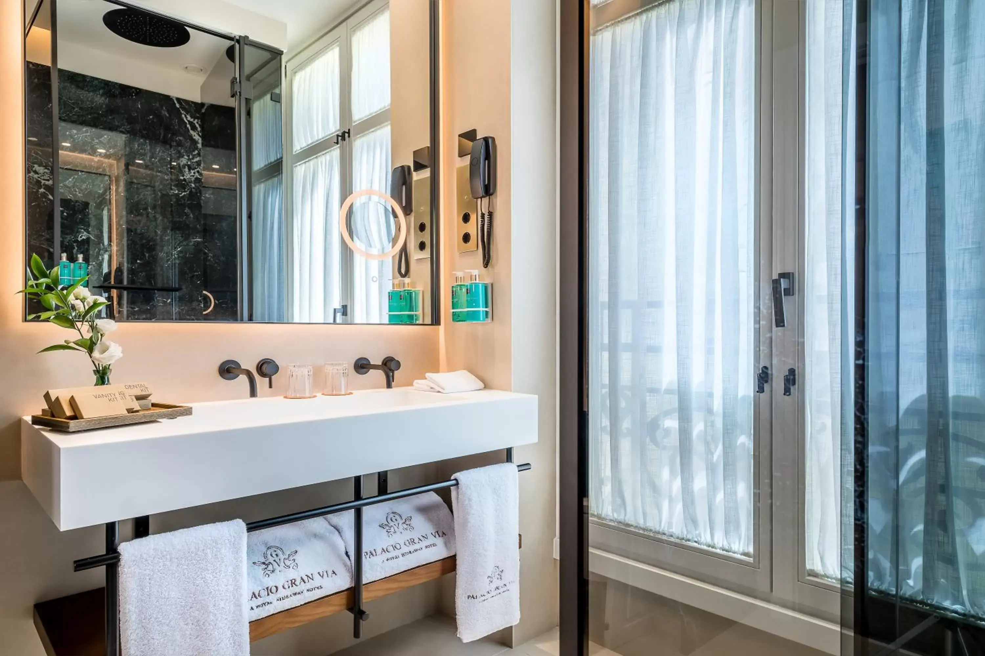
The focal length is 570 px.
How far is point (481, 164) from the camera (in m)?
1.96
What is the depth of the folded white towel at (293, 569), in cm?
139.9
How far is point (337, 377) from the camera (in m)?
1.79
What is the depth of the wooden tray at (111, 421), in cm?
122.2
